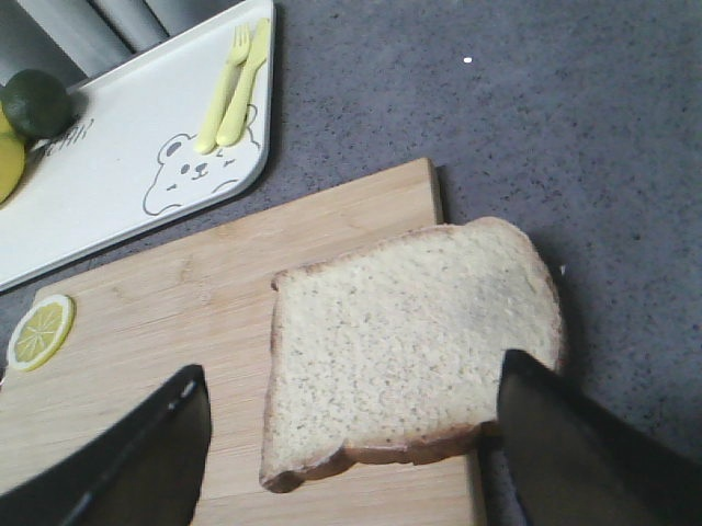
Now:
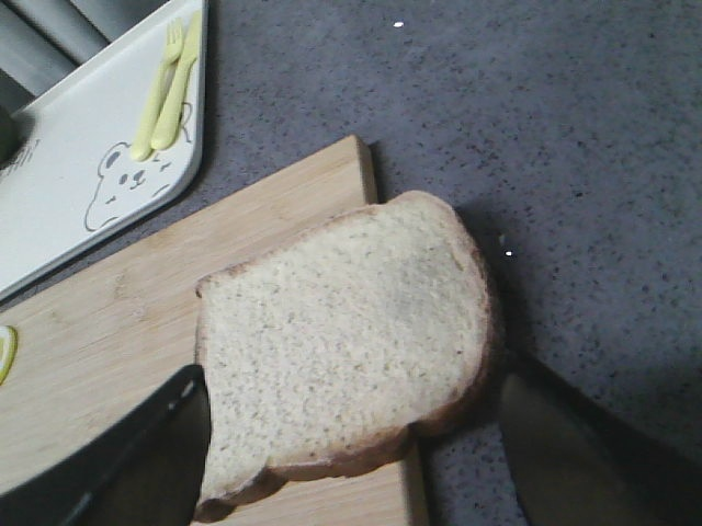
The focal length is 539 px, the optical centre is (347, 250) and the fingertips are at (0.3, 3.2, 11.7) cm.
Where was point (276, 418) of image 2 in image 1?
[353, 405]
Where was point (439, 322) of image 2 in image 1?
[513, 337]
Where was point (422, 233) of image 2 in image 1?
[498, 256]
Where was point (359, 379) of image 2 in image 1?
[434, 379]
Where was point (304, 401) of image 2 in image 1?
[380, 393]
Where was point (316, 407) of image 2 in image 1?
[392, 399]
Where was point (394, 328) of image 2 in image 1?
[469, 337]
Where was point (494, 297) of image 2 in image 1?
[564, 320]
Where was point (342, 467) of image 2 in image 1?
[415, 454]
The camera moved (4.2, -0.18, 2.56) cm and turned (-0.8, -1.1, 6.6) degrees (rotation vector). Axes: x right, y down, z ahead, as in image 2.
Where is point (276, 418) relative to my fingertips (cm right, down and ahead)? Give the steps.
In image 1: (353, 405)
Lens distortion: small
With the camera's turn undone = (353, 405) rotated by (0.8, 1.1, -6.6) degrees = (381, 395)
Shift in x = 381 - 276 = 105 px
Pixels from centre = 381 - 347 = 34 px
Depth = (focal length * move right - pixels from centre * move ahead) / shift = (539 * 4.2 - 34 * 2.56) / 105 = (2263.8 - 87.04) / 105 = 2176.76 / 105 = 20.7 cm
Right of the camera = (x - centre x) * depth / focal length = (276 - 347) * 20.7 / 539 = -2.7 cm
Down from the camera = (y - centre y) * depth / focal length = (418 - 250) * 20.7 / 539 = 6.5 cm
From the fingertips = (right, down, depth) - fingertips = (-2.7, 6.5, 20.7) - (0.3, 3.2, 11.7) = (-3.0, 3.3, 9.0) cm
If I closed now, would that point be between the fingertips? no
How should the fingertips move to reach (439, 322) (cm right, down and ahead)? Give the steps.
In image 1: (513, 337)
Lens distortion: small
With the camera's turn undone = (513, 337) rotated by (0.8, 1.1, -6.6) degrees = (533, 310)
Shift in x = 533 - 439 = 94 px
Pixels from centre = 533 - 347 = 186 px
Depth = (focal length * move right - pixels from centre * move ahead) / shift = (539 * 4.2 - 186 * 2.56) / 94 = (2263.8 - 476.16) / 94 = 1787.64 / 94 = 19.0 cm
Right of the camera = (x - centre x) * depth / focal length = (439 - 347) * 19.0 / 539 = 3.2 cm
Down from the camera = (y - centre y) * depth / focal length = (322 - 250) * 19.0 / 539 = 2.5 cm
From the fingertips = (right, down, depth) - fingertips = (3.2, 2.5, 19.0) - (0.3, 3.2, 11.7) = (2.9, -0.7, 7.3) cm
If I closed now, would that point be between the fingertips? no
